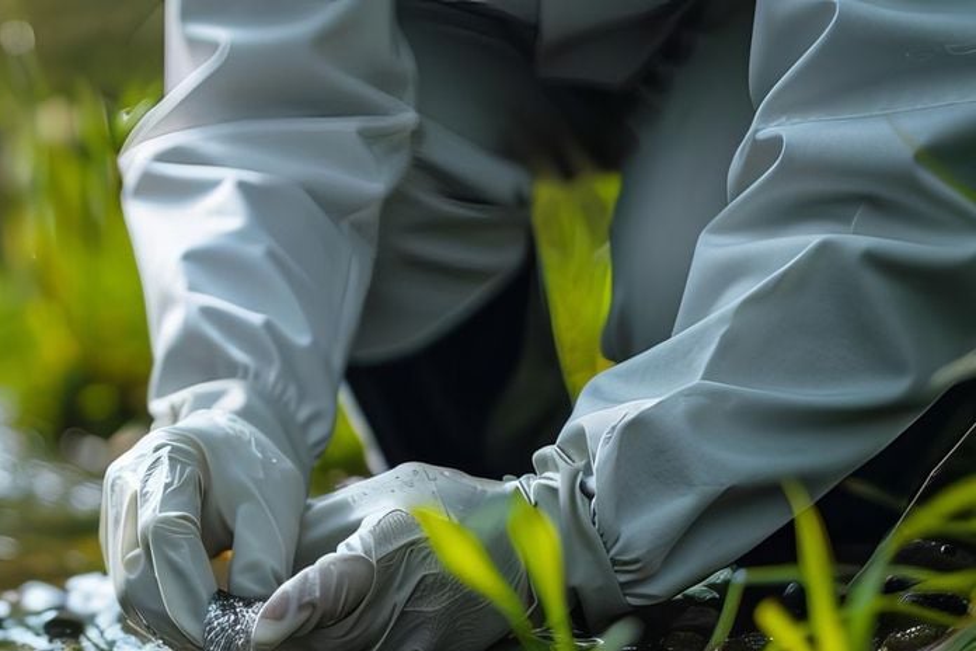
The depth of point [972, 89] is 100 cm.
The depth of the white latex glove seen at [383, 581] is 98 cm.
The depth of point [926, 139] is 99 cm.
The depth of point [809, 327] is 99 cm.
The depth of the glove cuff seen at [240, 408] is 110 cm.
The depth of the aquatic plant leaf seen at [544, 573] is 80 cm.
